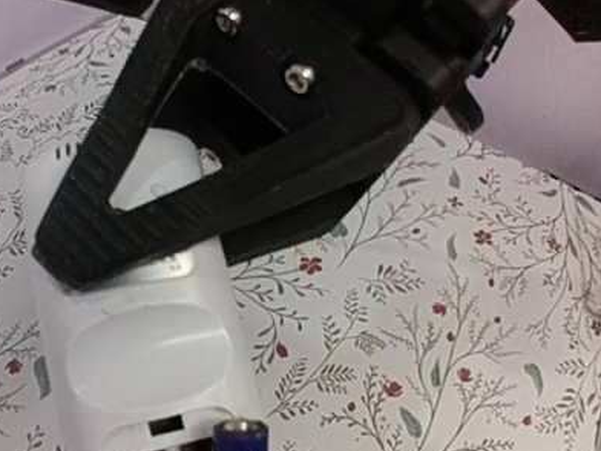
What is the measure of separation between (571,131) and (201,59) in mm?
556

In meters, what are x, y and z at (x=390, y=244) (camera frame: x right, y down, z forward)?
(0.074, 0.015, 0.428)

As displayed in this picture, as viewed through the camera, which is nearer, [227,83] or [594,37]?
[227,83]

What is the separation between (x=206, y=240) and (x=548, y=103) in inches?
21.55

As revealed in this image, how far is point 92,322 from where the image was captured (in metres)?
0.096

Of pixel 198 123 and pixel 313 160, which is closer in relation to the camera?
pixel 313 160

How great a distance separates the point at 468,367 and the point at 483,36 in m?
0.298

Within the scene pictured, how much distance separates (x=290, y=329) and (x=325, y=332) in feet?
0.082

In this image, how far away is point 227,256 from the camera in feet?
0.446

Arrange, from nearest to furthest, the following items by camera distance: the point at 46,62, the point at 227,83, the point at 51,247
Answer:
the point at 51,247 → the point at 227,83 → the point at 46,62

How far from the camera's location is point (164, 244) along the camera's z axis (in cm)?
10.0

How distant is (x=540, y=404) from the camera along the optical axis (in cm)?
33.8

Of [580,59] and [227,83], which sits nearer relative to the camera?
[227,83]

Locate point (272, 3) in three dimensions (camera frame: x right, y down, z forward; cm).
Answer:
(-0.5, -4.9, 10.9)

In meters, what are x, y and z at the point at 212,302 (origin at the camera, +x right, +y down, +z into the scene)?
(-0.018, 0.016, 0.106)

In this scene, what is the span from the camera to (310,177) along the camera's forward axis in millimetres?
106

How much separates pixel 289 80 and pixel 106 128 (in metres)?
0.040

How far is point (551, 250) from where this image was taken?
44.9 centimetres

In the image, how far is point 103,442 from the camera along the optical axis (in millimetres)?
91

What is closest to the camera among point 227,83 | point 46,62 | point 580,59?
point 227,83

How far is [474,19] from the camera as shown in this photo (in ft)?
0.334

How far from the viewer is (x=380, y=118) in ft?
0.346

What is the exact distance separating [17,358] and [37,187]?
26.1 cm
